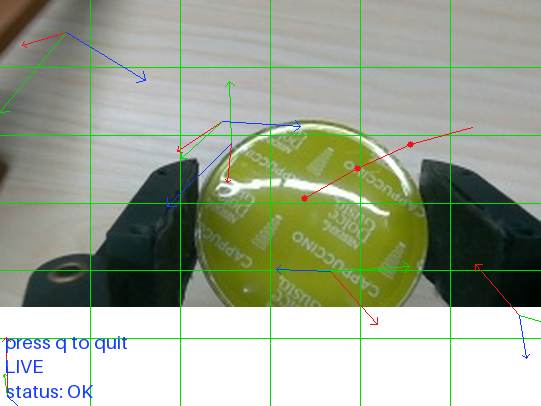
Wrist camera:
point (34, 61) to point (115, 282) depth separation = 15.1 centimetres
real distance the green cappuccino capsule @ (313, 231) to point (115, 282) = 3.8 centimetres
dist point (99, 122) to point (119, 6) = 7.5 centimetres
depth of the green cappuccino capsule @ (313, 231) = 8.6 centimetres
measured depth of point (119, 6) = 23.5 centimetres
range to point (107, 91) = 20.8 centimetres
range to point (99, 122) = 20.0 centimetres
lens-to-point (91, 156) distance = 19.2 centimetres
